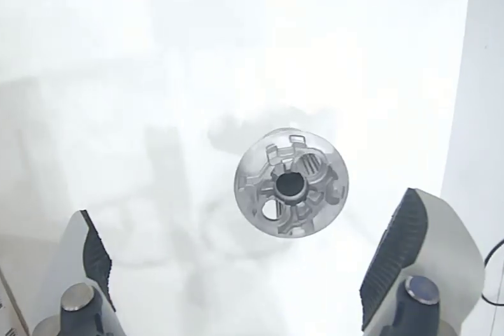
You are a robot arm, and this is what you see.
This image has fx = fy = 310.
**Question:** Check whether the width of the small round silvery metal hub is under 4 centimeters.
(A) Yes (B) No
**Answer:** B

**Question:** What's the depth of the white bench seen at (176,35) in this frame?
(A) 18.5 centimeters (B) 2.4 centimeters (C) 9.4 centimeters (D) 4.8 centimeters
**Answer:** A

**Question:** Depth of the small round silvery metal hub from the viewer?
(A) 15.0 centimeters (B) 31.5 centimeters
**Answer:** A

